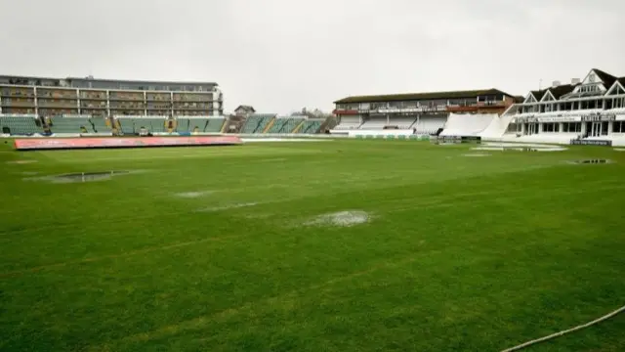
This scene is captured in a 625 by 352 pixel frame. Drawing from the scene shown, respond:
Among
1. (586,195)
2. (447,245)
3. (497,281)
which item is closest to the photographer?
(497,281)

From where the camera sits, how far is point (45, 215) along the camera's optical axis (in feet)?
37.3

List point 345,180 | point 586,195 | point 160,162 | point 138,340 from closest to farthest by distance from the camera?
point 138,340 → point 586,195 → point 345,180 → point 160,162

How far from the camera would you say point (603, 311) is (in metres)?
5.32

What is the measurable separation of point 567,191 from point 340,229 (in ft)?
33.0

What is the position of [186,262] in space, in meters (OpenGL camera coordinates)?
(-2.21, -1.51, -7.39)

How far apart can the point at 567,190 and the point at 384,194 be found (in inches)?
268

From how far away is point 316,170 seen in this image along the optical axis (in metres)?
22.6

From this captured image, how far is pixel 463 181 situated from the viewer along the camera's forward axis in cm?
1778

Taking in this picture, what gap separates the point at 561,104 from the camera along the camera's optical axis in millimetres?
71438

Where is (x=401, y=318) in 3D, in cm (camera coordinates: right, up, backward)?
(109, -173, -516)

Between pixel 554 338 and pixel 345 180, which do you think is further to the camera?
pixel 345 180

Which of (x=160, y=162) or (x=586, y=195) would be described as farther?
(x=160, y=162)

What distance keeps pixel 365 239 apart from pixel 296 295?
128 inches

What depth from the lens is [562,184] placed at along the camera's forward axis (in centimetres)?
1686

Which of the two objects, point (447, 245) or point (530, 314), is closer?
point (530, 314)

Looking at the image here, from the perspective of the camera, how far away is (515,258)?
7.49 m

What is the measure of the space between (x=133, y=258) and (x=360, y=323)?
15.1ft

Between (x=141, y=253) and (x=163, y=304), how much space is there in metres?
2.62

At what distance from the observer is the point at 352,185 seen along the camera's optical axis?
16938 millimetres

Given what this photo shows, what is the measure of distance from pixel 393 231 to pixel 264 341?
536 cm

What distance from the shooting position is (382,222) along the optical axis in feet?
33.8

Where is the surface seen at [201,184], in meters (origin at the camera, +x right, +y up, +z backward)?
(-4.58, -0.34, -17.48)
